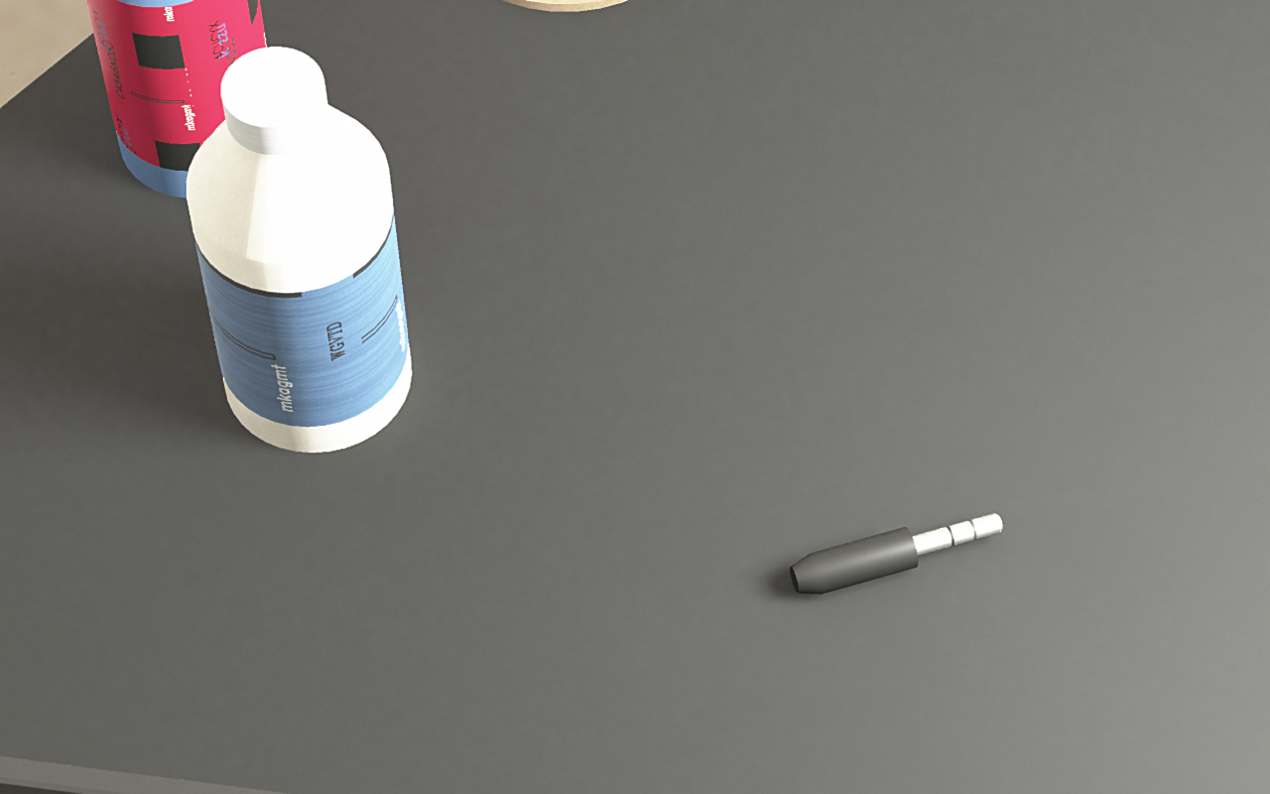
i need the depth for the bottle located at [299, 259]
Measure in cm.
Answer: 95.7
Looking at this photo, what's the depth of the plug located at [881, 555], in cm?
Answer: 100.4
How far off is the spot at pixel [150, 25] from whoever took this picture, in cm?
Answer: 102.7
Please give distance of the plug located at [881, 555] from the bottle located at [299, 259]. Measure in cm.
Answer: 20.4
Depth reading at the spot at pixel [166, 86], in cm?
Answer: 105.2
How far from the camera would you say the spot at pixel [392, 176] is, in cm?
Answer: 110.6
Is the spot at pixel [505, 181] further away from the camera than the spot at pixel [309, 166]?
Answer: yep
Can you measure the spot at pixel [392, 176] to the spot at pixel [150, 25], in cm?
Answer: 11.5
